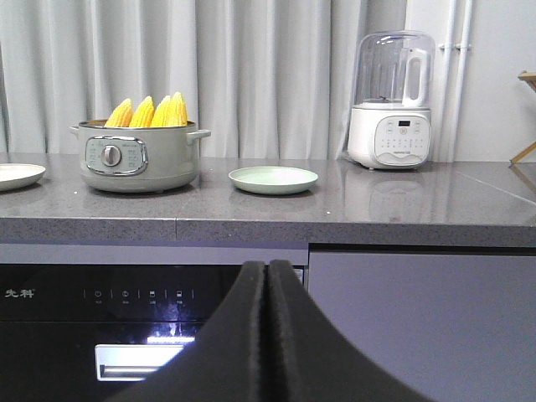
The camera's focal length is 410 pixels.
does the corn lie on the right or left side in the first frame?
left
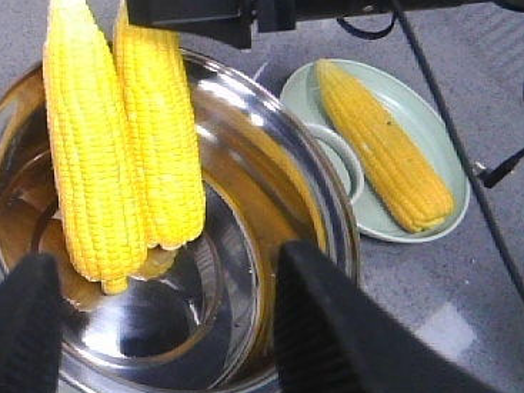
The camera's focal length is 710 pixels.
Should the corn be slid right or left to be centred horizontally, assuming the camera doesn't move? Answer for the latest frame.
left
